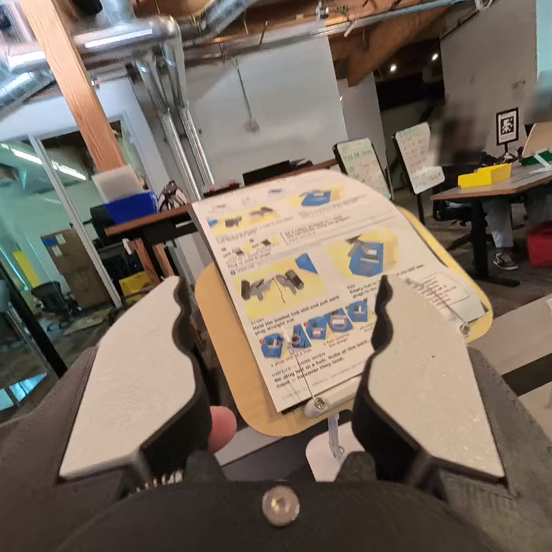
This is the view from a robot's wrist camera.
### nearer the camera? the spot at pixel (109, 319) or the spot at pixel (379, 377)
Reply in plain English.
Of the spot at pixel (379, 377) and the spot at pixel (109, 319), the one nearer the lens is the spot at pixel (379, 377).

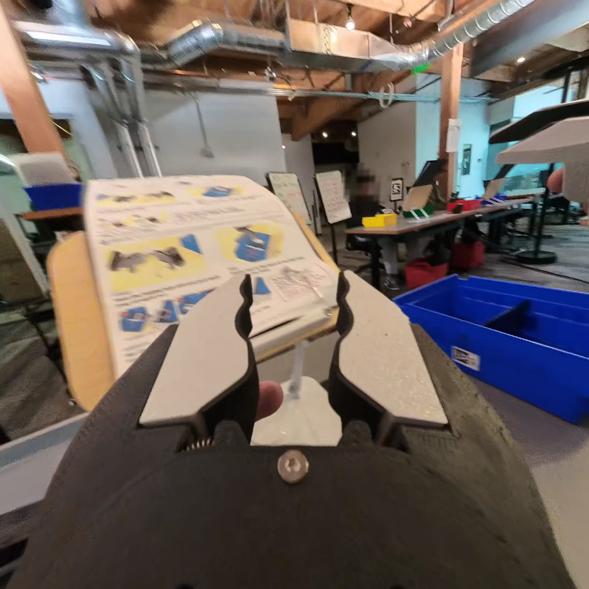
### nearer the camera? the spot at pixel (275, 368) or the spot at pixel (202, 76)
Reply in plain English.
Of the spot at pixel (202, 76) and the spot at pixel (275, 368), the one nearer the lens is the spot at pixel (275, 368).

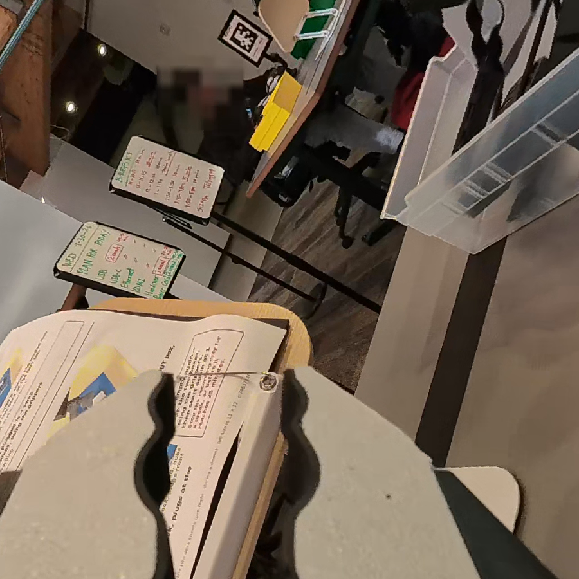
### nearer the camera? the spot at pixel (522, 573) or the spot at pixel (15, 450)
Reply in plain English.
Of the spot at pixel (15, 450) and the spot at pixel (522, 573), the one nearer the lens is the spot at pixel (522, 573).

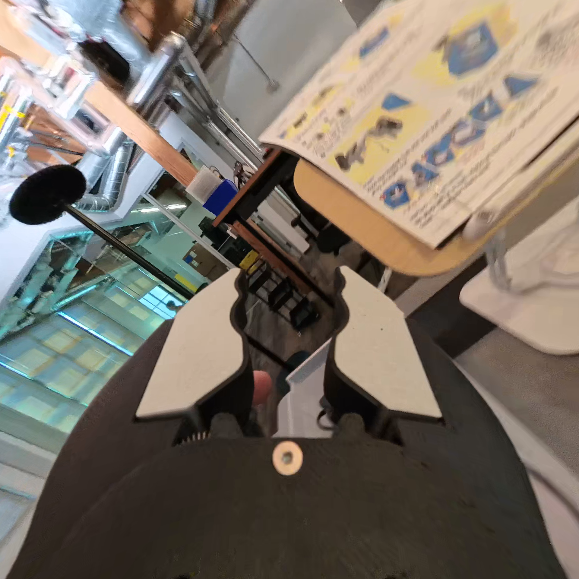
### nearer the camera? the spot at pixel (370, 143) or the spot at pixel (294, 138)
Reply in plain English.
Of the spot at pixel (294, 138) and the spot at pixel (370, 143), the one nearer the lens is the spot at pixel (370, 143).

